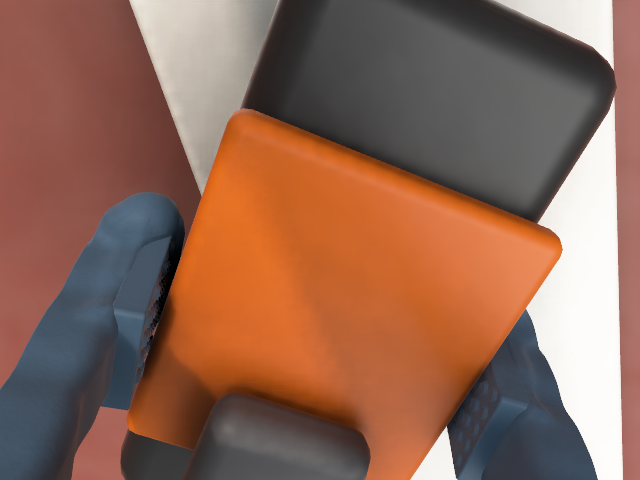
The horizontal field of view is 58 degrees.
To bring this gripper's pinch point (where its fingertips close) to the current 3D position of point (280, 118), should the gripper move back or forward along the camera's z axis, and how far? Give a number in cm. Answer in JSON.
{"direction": "back", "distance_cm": 3.9}

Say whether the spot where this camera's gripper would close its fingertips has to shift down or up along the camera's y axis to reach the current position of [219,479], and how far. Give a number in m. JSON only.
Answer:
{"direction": "down", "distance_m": 0.031}

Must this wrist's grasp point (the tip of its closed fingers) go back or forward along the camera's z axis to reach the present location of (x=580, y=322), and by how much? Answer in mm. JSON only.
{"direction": "forward", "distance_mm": 37}

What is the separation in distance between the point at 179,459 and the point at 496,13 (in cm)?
11.1

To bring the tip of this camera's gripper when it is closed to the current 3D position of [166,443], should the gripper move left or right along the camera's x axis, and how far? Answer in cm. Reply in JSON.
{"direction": "left", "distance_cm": 3.3}

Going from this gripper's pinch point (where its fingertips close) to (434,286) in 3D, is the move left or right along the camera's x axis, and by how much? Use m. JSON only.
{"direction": "right", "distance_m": 0.021}

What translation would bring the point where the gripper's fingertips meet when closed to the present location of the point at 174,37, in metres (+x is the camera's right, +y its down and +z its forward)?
(-0.033, -0.061, 0.001)

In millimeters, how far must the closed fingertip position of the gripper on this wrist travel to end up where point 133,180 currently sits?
71

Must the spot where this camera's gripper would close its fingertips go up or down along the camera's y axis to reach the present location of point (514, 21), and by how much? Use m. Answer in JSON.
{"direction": "up", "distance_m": 0.048}

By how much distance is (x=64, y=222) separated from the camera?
0.577 feet

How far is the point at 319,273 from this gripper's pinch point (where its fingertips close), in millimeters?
36

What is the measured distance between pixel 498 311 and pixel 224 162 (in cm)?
5.5

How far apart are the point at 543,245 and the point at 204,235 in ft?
0.19

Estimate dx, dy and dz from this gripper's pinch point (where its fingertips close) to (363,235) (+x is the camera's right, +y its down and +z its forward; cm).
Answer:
(0.8, -1.4, -3.8)

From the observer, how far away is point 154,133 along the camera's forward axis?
0.16 metres

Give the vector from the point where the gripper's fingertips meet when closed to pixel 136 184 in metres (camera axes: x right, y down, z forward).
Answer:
(-0.053, -0.029, 0.035)

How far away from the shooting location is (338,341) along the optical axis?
0.349ft

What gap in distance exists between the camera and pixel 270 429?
0.339ft

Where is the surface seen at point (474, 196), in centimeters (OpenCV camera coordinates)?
(2.7, -0.8, 10.2)

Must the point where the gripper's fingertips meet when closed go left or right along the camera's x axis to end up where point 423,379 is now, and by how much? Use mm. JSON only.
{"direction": "right", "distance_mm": 21}
